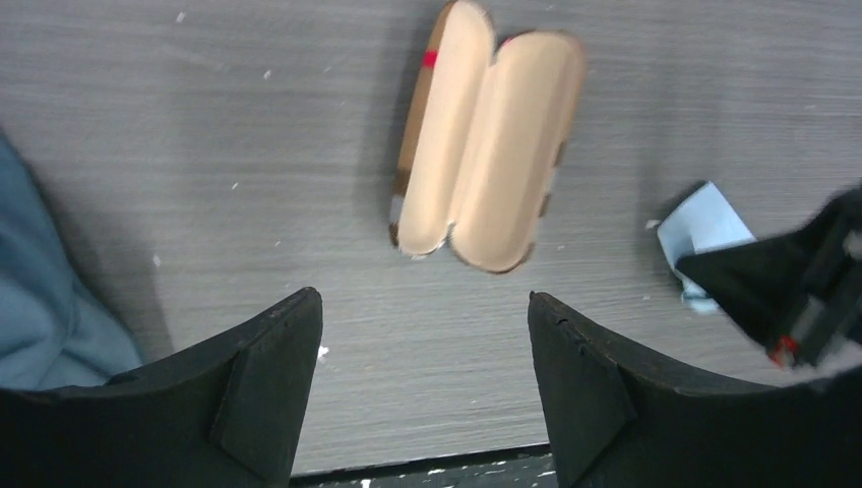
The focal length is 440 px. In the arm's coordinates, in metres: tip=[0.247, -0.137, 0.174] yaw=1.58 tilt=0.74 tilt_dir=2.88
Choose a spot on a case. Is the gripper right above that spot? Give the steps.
Case: pixel (495, 99)
Where the gripper would land: (371, 234)
Error right in the picture ~ 0.088 m
Error up in the picture ~ 0.093 m
Picture right, in the arm's axes = (cos(yaw), sin(yaw)) = (cos(1.58), sin(1.58)) = (-0.009, 1.000)
Picture up, in the arm's axes = (-sin(yaw), cos(yaw)) = (-1.000, -0.009)
Move = error right * picture right + error up * picture up = 0.088 * (-0.009, 1.000) + 0.093 * (-1.000, -0.009) = (-0.094, 0.087) m
Goal = tip + move = (0.247, -0.137) + (-0.094, 0.087) = (0.153, -0.050) m
Distance to move = sqrt((-0.094)**2 + 0.087**2) = 0.128 m
Lined up (within 0.02 m)? 0.128 >= 0.02, so no
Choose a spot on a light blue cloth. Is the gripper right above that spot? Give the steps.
Light blue cloth: pixel (701, 228)
Where the gripper would land: (371, 234)
Error right in the picture ~ 0.262 m
Error up in the picture ~ -0.001 m
Picture right, in the arm's axes = (cos(yaw), sin(yaw)) = (cos(1.58), sin(1.58)) = (-0.009, 1.000)
Picture up, in the arm's axes = (-sin(yaw), cos(yaw)) = (-1.000, -0.009)
Move = error right * picture right + error up * picture up = 0.262 * (-0.009, 1.000) + (-0.001) * (-1.000, -0.009) = (-0.001, 0.262) m
Goal = tip + move = (0.247, -0.137) + (-0.001, 0.262) = (0.246, 0.125) m
Distance to move = sqrt((-0.001)**2 + 0.262**2) = 0.262 m
Lined up (within 0.02 m)? 0.262 >= 0.02, so no
